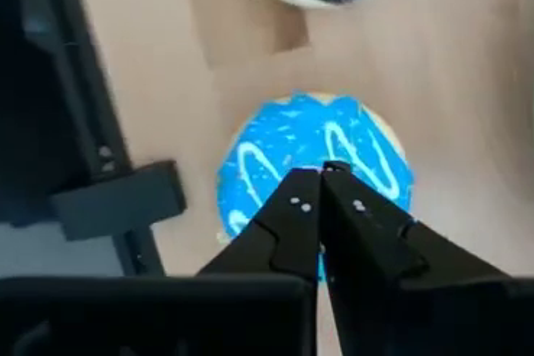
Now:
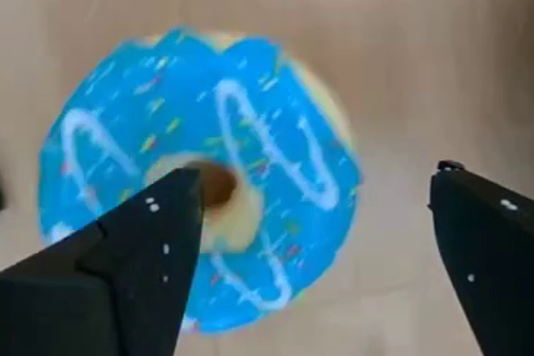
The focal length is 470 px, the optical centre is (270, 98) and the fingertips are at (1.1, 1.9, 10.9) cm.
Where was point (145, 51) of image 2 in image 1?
[283, 106]
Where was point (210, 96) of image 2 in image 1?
[321, 131]
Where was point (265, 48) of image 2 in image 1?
[351, 102]
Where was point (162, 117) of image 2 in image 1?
[295, 144]
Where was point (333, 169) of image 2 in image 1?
[395, 173]
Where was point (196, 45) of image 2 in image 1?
[312, 102]
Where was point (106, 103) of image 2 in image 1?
[263, 137]
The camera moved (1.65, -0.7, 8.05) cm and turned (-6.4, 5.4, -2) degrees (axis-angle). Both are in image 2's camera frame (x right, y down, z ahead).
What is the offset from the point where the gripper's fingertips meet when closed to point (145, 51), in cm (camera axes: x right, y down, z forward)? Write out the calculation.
Same point in image 1: (283, 106)
Lens distortion: small
Without the rotation = (283, 106) rotated by (6.4, -5.4, 2) degrees = (239, 53)
Disparity in x = 239 - 145 = 94 px
Pixels from centre = 239 - 270 = -31 px
Depth = (focal length * move right - pixels from centre * move ahead) / disparity = (470 * 1.65 - (-31) * 8.05) / 94 = (775.5 - (-249.55)) / 94 = 1025.05 / 94 = 10.9 cm
Right of the camera = (x - centre x) * depth / focal length = (145 - 270) * 10.9 / 470 = -2.9 cm
Down from the camera = (y - centre y) * depth / focal length = (51 - 98) * 10.9 / 470 = -1.1 cm
From the fingertips = (right, down, depth) - fingertips = (-2.9, -1.1, 10.9) - (1.1, 1.9, 10.9) = (-4.0, -3.0, 0.0) cm
Between the fingers? no
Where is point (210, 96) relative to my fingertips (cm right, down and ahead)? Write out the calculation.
Same point in image 1: (321, 131)
Lens distortion: small
Without the rotation = (321, 131) rotated by (6.4, -5.4, 2) degrees = (276, 79)
Disparity in x = 276 - 210 = 66 px
Pixels from centre = 276 - 270 = 6 px
Depth = (focal length * move right - pixels from centre * move ahead) / disparity = (470 * 1.65 - 6 * 8.05) / 66 = (775.5 - 48.3) / 66 = 727.2 / 66 = 11.0 cm
Right of the camera = (x - centre x) * depth / focal length = (210 - 270) * 11.0 / 470 = -1.4 cm
Down from the camera = (y - centre y) * depth / focal length = (96 - 98) * 11.0 / 470 = 0.0 cm
From the fingertips = (right, down, depth) - fingertips = (-1.4, 0.0, 11.0) - (1.1, 1.9, 10.9) = (-2.5, -1.9, 0.1) cm
Between the fingers? maybe
